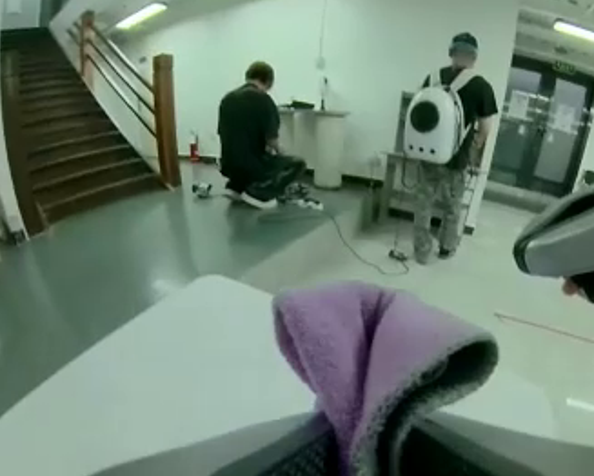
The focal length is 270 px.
Along the viewing direction, how far away is the hall at (262,137)? I need it in feet. Number only. Write "None" for anything that's not in the picture.

6.4

Estimate, in the real 3D scene, the distance from the cloth at (364,366) to pixel (257,271). I need it in feet. Number only. Write "None" for anything that's not in the picture.

4.3

Does the gap between the lens and pixel (166,344) exceed 0.7 ft? (yes/no)

yes

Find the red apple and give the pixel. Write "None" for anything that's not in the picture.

None

What depth does the camera see pixel (558,357) at? I need it in feet. Number only.

3.0

